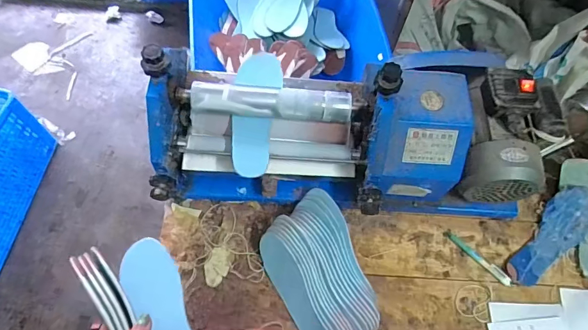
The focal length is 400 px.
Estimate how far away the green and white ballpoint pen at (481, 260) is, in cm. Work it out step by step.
Edges: (446, 230), (511, 285)
Real span across the view ≈ 15.8 cm
Span in pixels = √((511 - 446)² + (285 - 230)²) = 85 px
Distance = focal length × real span / span in pixels = 400 × 15.8 / 85 = 74.4 cm
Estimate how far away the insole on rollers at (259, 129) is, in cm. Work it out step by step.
Edges: (260, 52), (251, 177)
Real span across the view ≈ 20.9 cm
Span in pixels = √((260 - 251)² + (177 - 52)²) = 125 px
Distance = focal length × real span / span in pixels = 400 × 20.9 / 125 = 66.9 cm
